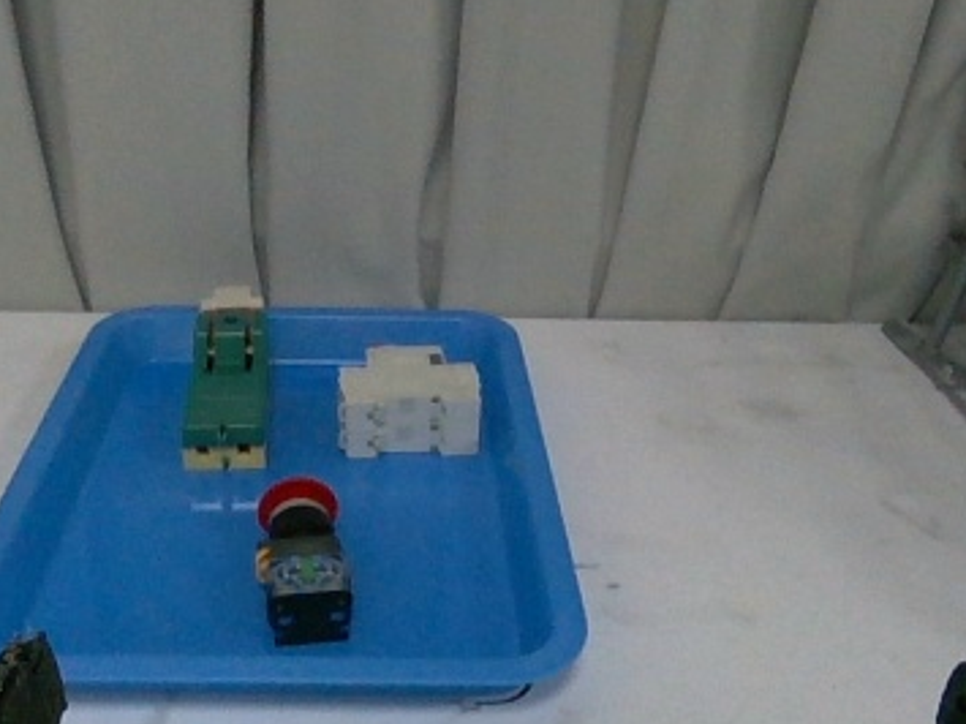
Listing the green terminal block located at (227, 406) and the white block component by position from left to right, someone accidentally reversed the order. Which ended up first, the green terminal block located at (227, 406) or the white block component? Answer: the white block component
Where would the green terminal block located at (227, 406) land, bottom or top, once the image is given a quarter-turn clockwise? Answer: top
